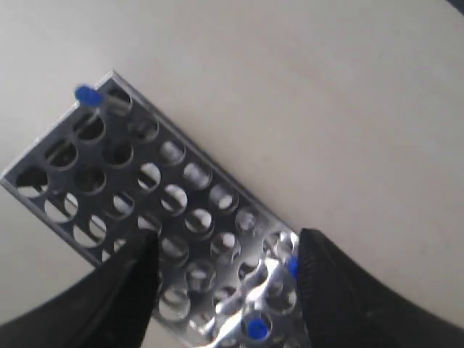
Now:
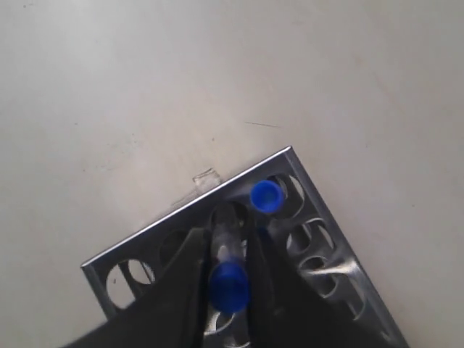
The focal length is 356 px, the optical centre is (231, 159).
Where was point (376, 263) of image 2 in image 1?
[231, 145]
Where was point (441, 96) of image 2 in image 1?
[244, 17]
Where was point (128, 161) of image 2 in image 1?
[27, 127]
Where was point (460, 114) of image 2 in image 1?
[260, 26]
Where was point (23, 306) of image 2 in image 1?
out of view
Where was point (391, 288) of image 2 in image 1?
[245, 159]
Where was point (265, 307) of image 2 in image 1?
on the gripper
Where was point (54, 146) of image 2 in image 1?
out of view
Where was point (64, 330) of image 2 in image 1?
[18, 260]
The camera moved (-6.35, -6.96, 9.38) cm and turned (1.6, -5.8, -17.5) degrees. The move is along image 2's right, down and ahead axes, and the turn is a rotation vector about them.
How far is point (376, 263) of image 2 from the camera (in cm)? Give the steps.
In image 1: (231, 145)
Lens distortion: small
Without the rotation = (231, 145) rotated by (-1.6, 5.8, 17.5) degrees = (269, 161)
Disparity in x = 269 - 376 = -107 px
Pixels from centre = 269 - 231 = 38 px
Depth = (focal length * move right - pixels from centre * move ahead) / disparity = (356 * (-6.35) - 38 * 9.38) / (-107) = (-2260.6 - 356.44) / (-107) = -2617.04 / (-107) = 24.5 cm
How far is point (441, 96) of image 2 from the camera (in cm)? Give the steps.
In image 1: (244, 17)
Lens distortion: small
Without the rotation = (244, 17) rotated by (-1.6, 5.8, 17.5) degrees = (320, 42)
Disparity in x = 320 - 441 = -121 px
Pixels from centre = 320 - 231 = 89 px
Depth = (focal length * move right - pixels from centre * move ahead) / disparity = (356 * (-6.35) - 89 * 9.38) / (-121) = (-2260.6 - 834.82) / (-121) = -3095.42 / (-121) = 25.6 cm
